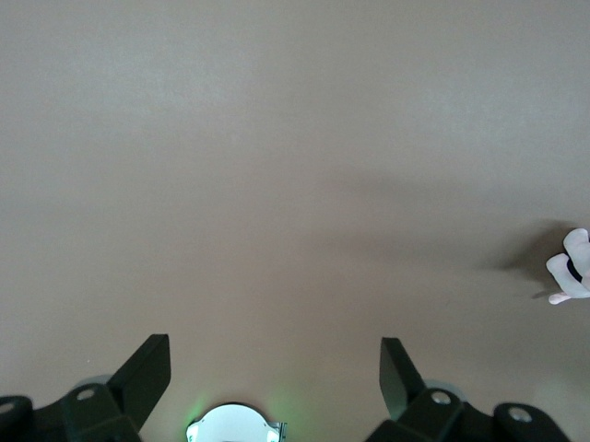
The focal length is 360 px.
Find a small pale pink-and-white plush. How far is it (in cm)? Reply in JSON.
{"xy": [576, 244], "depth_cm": 59.0}
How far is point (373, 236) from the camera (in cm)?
61.4
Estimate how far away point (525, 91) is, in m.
0.56
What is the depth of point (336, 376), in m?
0.69
